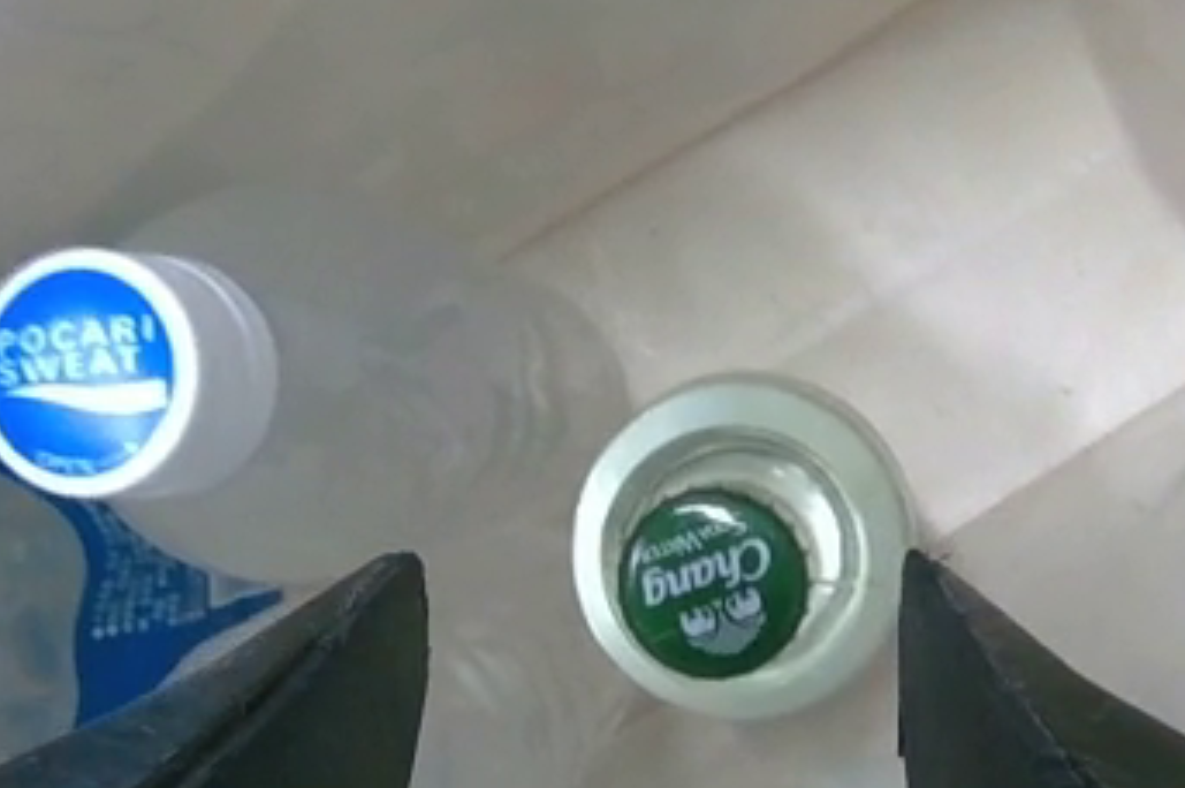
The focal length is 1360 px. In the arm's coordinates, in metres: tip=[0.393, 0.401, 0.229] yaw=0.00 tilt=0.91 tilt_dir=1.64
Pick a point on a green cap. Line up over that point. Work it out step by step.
Green cap: at (713, 582)
Where the gripper would land: (698, 558)
Gap right in the picture: about 0.002 m
Gap up in the picture: about -0.003 m
Picture right, in the arm's axes = (cos(yaw), sin(yaw)) = (cos(0.00), sin(0.00)) = (1.000, 0.000)
Picture up, in the arm's axes = (-sin(yaw), cos(yaw)) = (0.000, 1.000)
Move = gap right * picture right + gap up * picture up = 0.002 * (1.000, 0.000) + (-0.003) * (0.000, 1.000) = (0.002, -0.003) m
Target = tip + move = (0.393, 0.401) + (0.002, -0.003) = (0.395, 0.398) m
Distance to move = sqrt(0.002^2 + (-0.003)^2) = 0.004 m
Already lined up (within 0.02 m)? 0.004 < 0.02, so yes
